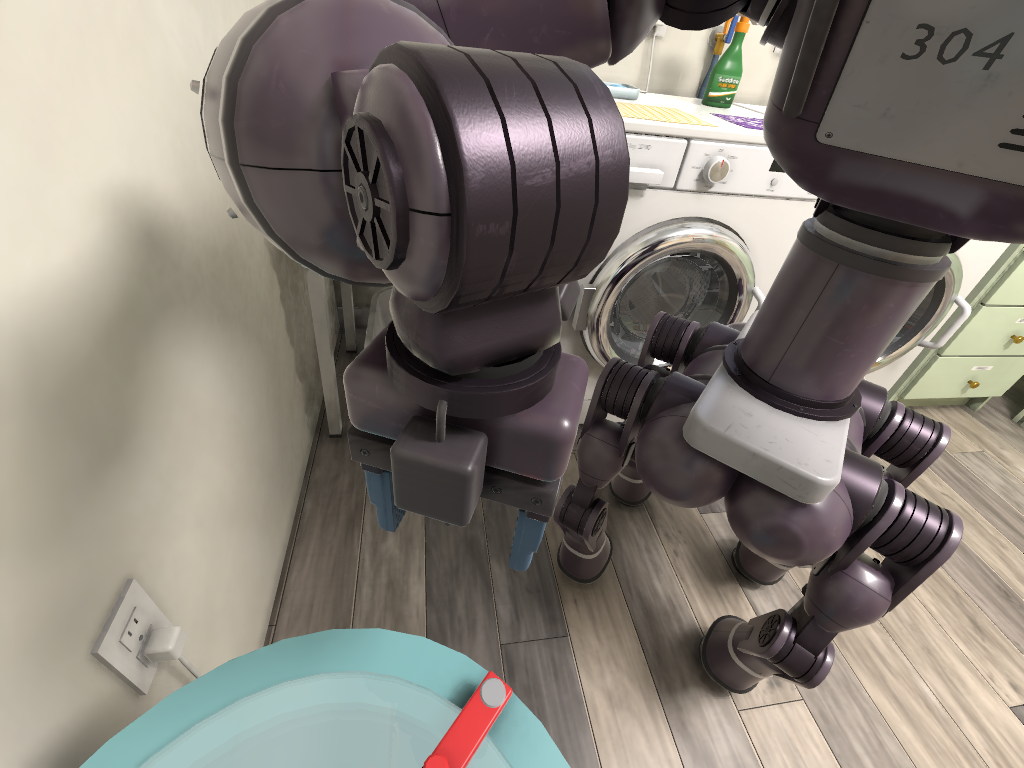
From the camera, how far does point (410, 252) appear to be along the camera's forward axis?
121 mm

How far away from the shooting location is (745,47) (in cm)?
133.9

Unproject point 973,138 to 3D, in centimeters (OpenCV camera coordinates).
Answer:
(34.8, -18.5, 34.1)

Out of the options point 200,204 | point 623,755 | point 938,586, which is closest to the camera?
point 200,204

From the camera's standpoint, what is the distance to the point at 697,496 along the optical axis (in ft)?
2.12

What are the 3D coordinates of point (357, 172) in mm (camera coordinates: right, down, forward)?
(-43, -59, 125)

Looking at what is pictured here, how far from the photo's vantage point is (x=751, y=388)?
0.65 m

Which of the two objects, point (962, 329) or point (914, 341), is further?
point (962, 329)

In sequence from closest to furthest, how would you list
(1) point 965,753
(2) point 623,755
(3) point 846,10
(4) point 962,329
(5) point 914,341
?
(3) point 846,10 < (2) point 623,755 < (1) point 965,753 < (5) point 914,341 < (4) point 962,329

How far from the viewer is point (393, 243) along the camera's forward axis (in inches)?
4.65

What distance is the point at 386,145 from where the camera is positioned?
108 millimetres

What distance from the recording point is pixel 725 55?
116.2cm

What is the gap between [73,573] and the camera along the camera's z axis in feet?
1.32

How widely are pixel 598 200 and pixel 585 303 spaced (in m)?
0.99

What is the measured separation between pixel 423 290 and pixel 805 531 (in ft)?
2.07

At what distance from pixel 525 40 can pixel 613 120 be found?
0.30 m

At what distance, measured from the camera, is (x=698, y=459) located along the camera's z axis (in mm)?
623

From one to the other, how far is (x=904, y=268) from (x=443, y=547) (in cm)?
96.5

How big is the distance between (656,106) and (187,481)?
1213mm

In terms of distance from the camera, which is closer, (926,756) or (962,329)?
(926,756)

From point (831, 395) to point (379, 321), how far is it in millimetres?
1188

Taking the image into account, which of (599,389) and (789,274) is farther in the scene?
(599,389)

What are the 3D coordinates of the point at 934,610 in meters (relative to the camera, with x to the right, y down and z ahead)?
(1.005, 0.539, 1.075)
